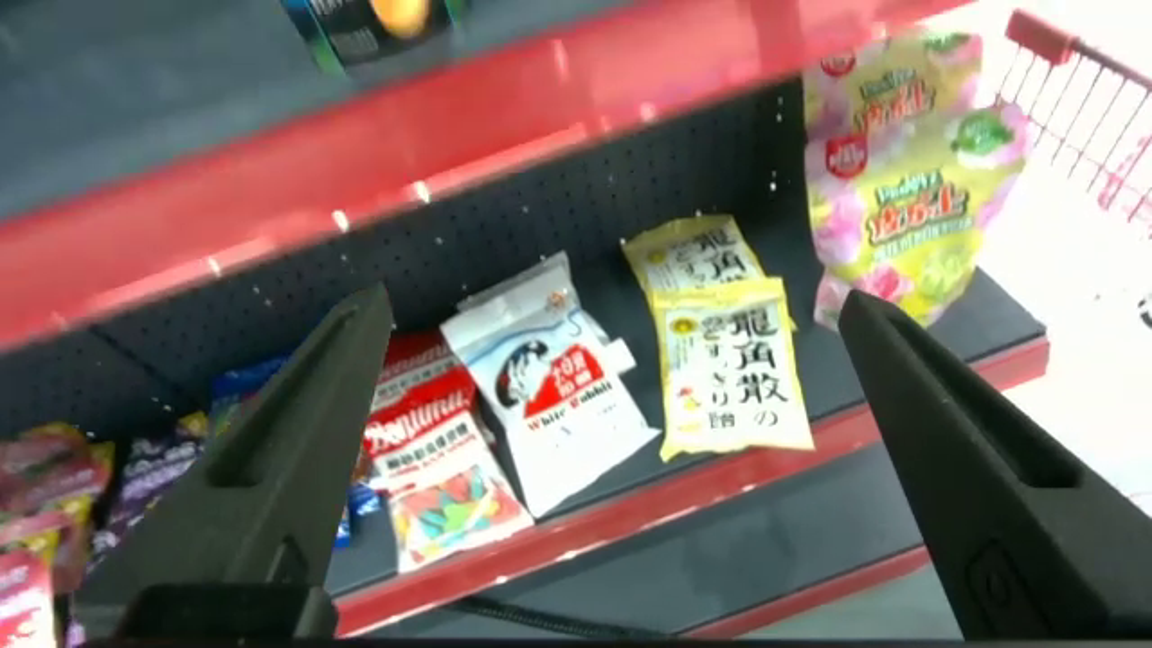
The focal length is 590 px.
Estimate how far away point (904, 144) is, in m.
0.467
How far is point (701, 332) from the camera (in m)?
0.581
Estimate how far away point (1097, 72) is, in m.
0.464
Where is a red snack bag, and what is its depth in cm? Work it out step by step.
Position in the image: (454, 506)
Opposite edges: (403, 399), (467, 547)
Size in pixels = sqrt((467 - 403)**2 + (547 - 399)**2) = 161 px
Actual size ~ 15.6 cm
Depth = focal length * actual size / size in pixels = 590 * 15.6 / 161 = 57.2 cm
